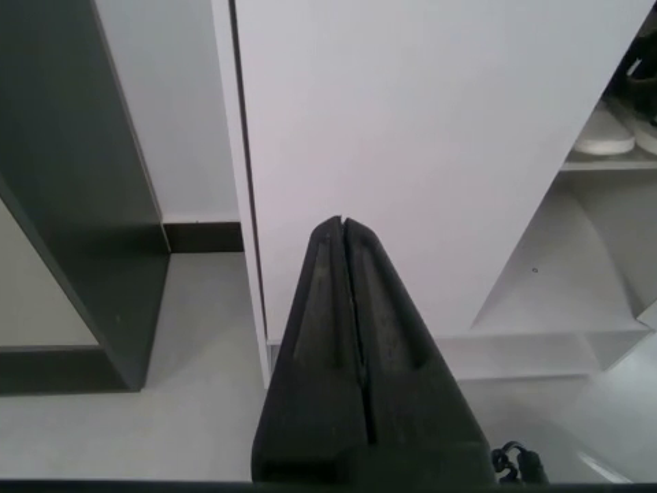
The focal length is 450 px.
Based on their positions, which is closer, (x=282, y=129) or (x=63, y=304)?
(x=282, y=129)

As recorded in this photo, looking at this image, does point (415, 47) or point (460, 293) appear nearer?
point (415, 47)

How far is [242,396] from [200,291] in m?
0.19

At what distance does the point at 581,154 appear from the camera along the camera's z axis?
0.44m

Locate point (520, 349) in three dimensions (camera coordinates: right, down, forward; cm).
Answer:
(27.4, 14.8, 64.9)

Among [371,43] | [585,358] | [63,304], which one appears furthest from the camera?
[585,358]

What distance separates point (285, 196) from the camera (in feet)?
1.21

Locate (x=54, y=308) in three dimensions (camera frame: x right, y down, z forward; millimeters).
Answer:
(-288, 65, 453)

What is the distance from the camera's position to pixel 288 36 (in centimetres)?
26.8

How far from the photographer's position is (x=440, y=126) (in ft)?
1.06

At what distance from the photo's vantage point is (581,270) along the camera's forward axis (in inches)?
23.79

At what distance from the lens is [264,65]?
0.28m

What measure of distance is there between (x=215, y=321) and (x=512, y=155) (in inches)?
19.76

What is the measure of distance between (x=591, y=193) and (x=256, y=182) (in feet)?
1.66

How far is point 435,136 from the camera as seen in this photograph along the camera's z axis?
1.081 feet

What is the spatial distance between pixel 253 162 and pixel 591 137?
32.1cm

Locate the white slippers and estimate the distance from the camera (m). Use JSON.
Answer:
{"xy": [650, 130], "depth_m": 0.439}

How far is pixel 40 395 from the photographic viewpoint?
0.60m
